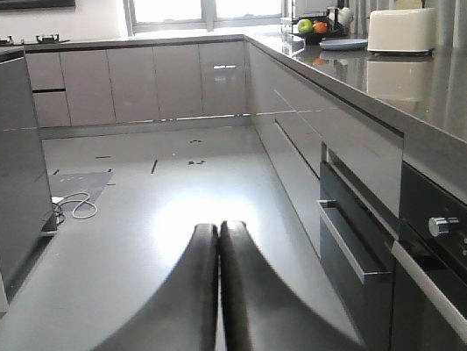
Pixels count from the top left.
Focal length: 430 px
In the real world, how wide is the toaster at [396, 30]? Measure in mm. approx. 146 millimetres
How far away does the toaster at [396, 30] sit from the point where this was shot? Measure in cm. approx. 153.7 centimetres
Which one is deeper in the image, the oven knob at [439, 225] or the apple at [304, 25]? the apple
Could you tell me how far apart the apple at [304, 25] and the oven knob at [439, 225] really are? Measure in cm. approx. 168.9 centimetres
